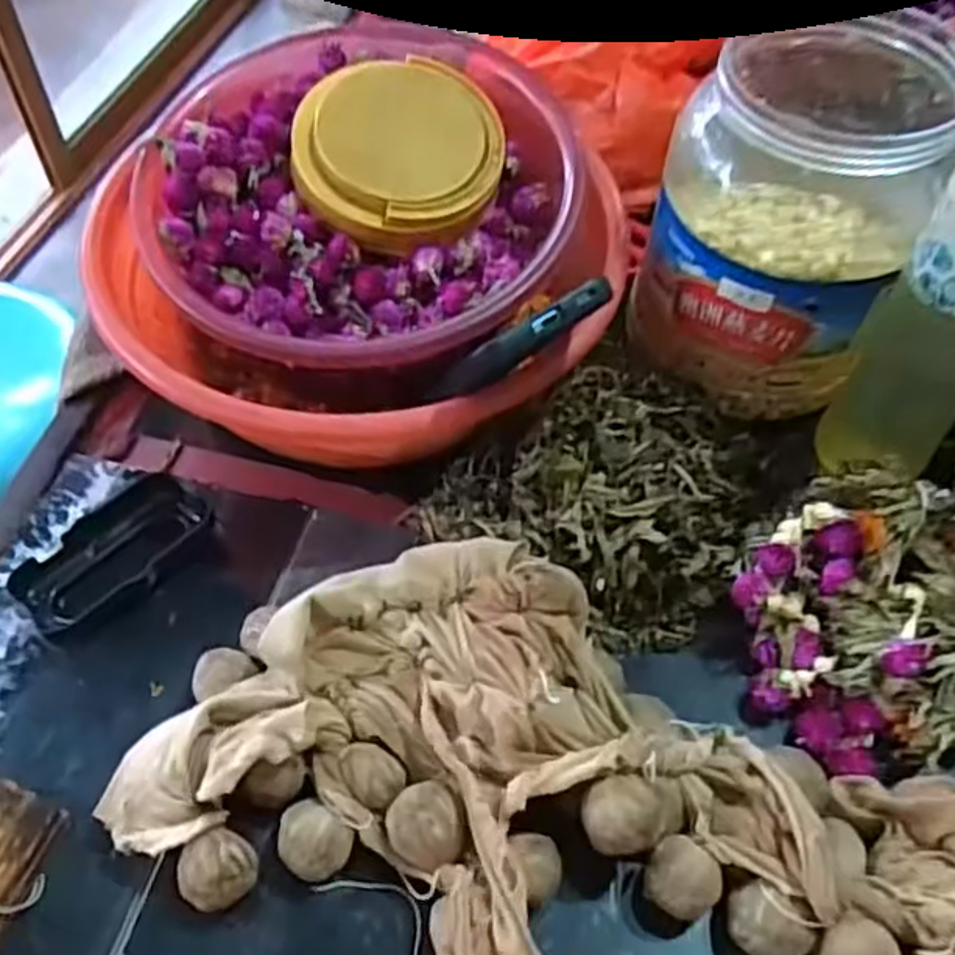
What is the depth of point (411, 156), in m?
0.508
